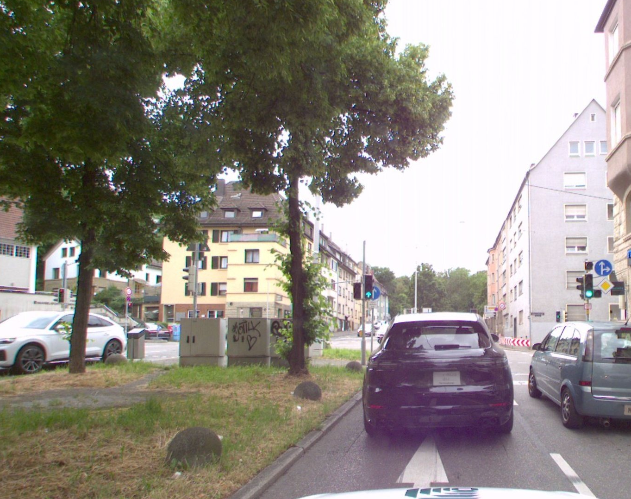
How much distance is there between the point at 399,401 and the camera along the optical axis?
505 centimetres

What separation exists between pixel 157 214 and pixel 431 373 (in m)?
8.08

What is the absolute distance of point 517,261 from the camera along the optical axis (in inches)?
1596

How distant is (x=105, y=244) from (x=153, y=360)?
745cm

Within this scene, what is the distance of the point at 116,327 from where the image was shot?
16.9m

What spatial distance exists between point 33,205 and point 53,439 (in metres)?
6.83

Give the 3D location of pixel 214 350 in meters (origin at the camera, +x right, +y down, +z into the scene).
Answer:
(-2.67, 2.85, 13.48)

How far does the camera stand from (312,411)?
698cm

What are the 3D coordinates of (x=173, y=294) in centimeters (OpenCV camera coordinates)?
(-1511, 541, 5645)

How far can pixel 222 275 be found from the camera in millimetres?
55197

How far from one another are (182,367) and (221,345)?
1.19 meters

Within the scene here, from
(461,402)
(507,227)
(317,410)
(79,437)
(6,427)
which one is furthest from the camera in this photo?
(507,227)

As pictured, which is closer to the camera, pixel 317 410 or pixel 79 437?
pixel 79 437

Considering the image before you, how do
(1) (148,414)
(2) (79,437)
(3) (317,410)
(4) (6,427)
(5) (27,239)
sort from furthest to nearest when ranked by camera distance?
(5) (27,239) > (3) (317,410) > (1) (148,414) > (4) (6,427) > (2) (79,437)

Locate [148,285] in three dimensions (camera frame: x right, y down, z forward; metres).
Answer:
(-23.45, 5.77, 75.47)

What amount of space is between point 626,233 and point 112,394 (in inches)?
642

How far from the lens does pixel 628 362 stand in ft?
16.6

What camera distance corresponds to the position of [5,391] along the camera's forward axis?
9243mm

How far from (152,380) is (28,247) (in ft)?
11.4

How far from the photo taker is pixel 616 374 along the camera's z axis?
5082 millimetres

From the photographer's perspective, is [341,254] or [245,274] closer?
[245,274]

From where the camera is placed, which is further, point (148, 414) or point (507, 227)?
point (507, 227)

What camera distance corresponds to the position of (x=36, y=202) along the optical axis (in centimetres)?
1075
